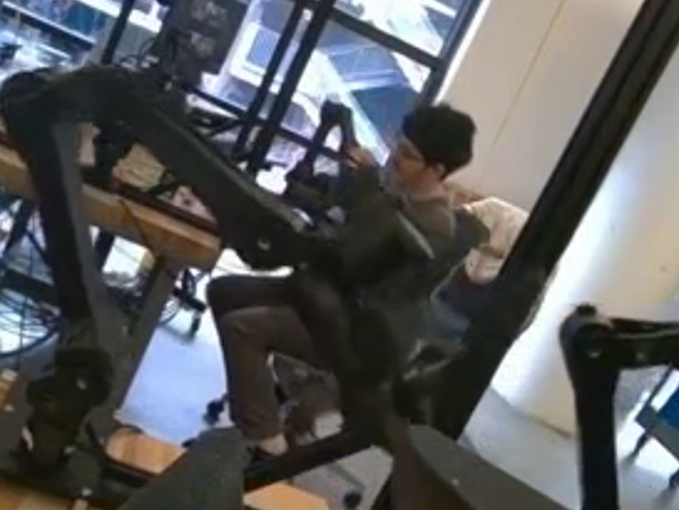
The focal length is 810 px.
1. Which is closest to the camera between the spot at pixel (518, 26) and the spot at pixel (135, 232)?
the spot at pixel (135, 232)
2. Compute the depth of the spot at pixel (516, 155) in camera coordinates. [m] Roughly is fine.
about 4.5 m
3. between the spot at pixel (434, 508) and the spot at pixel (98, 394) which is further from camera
the spot at pixel (98, 394)
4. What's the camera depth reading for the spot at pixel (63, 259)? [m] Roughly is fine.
about 0.7 m
